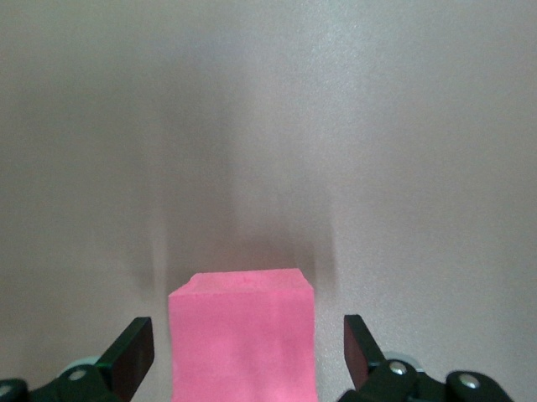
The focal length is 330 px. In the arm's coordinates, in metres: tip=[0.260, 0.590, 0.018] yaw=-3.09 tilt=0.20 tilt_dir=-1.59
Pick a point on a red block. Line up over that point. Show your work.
Red block: at (241, 334)
Spot straight below the gripper: (249, 320)
Gap right in the image ≈ -0.002 m
Gap up in the image ≈ 0.005 m, ignoring height (the point only appears below the landing spot because of the viewpoint)
Image right, in the arm's axes = (cos(yaw), sin(yaw)) = (cos(-3.09), sin(-3.09)) = (-0.999, -0.052)
Image up, in the arm's axes = (-sin(yaw), cos(yaw)) = (0.052, -0.999)
Move = gap right × image right + gap up × image up = -0.002 × (-0.999, -0.052) + 0.005 × (0.052, -0.999) = (0.002, -0.005) m
Goal = tip + move = (0.260, 0.590) + (0.002, -0.005) = (0.262, 0.585) m
Distance to move = √(0.002² + (-0.005)²) = 0.005 m
Lined up already (within 0.02 m)? 0.005 < 0.02, so yes
